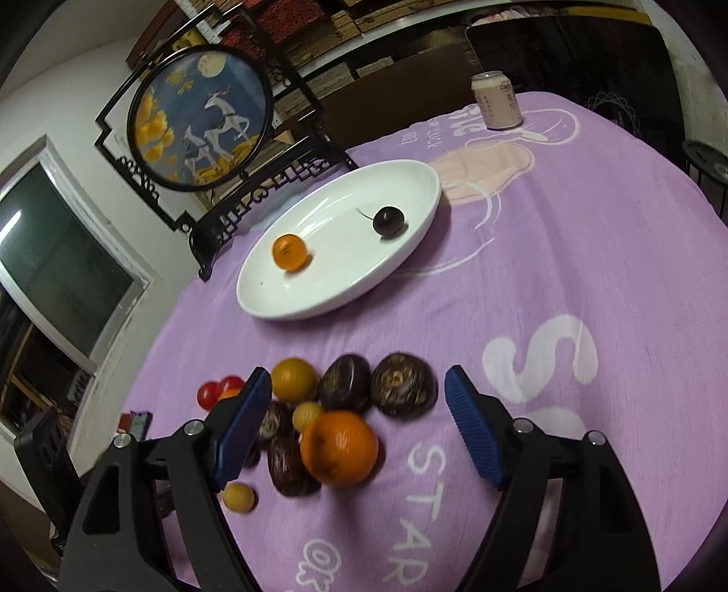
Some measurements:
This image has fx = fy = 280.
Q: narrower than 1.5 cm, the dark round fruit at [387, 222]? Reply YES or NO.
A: NO
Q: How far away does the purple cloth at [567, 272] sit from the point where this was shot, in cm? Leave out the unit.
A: 14.9
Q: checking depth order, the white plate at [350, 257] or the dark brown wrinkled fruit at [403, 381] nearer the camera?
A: dark brown wrinkled fruit
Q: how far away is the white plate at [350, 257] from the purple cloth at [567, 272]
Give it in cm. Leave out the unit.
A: 20.1
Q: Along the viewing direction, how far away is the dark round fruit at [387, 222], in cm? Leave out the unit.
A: 25.4
